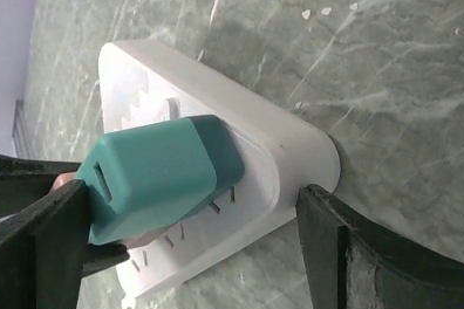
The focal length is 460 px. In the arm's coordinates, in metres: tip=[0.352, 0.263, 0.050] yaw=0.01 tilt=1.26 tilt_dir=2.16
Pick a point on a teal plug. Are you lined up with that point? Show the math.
Teal plug: pixel (151, 174)
Spot straight below the gripper: (206, 187)
Error right in the picture ≈ 0.003 m
Error up in the picture ≈ 0.005 m
Picture right, in the arm's axes = (cos(yaw), sin(yaw)) = (cos(0.01), sin(0.01)) = (1.000, 0.010)
Picture up, in the arm's axes = (-sin(yaw), cos(yaw)) = (-0.010, 1.000)
Move = error right · picture right + error up · picture up = 0.003 · (1.000, 0.010) + 0.005 · (-0.010, 1.000) = (0.003, 0.005) m
New position = tip + move = (0.352, 0.263) + (0.003, 0.005) = (0.355, 0.268) m
Length of the move = √(0.003² + 0.005²) = 0.006 m
Lined up (within 0.02 m)? 0.006 < 0.02, so yes
